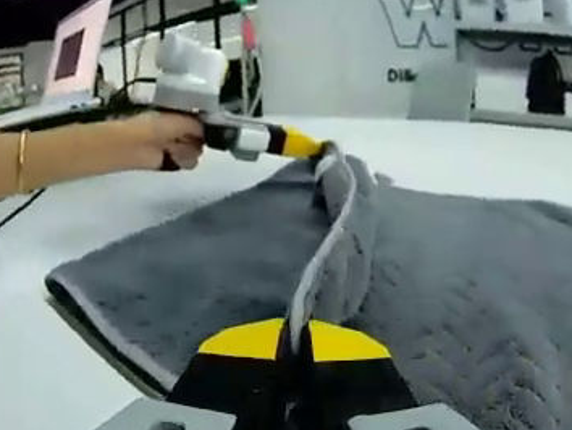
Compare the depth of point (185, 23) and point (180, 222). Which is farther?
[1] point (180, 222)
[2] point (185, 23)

[2]

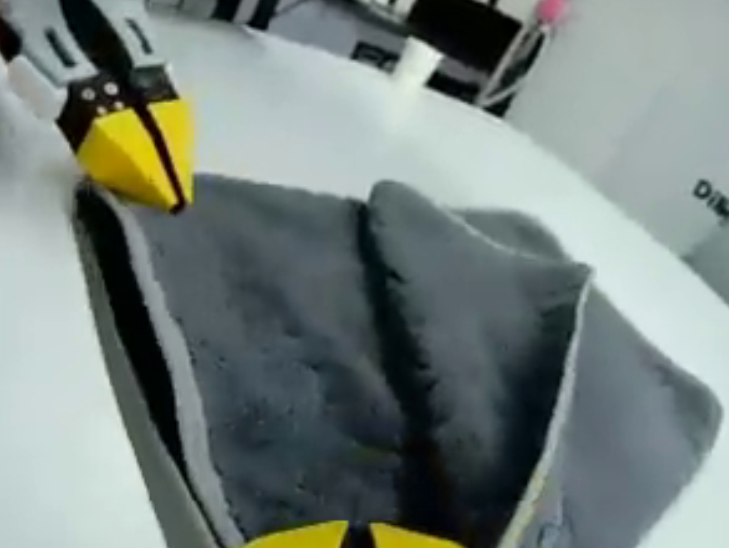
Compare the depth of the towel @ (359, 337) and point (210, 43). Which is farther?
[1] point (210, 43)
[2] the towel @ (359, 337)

[1]

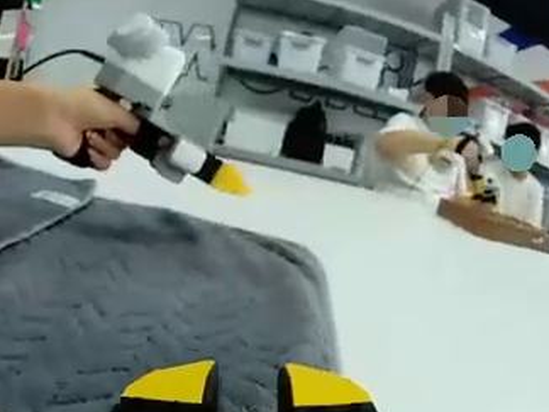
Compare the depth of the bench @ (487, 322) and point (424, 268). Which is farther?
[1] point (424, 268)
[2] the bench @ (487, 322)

[1]

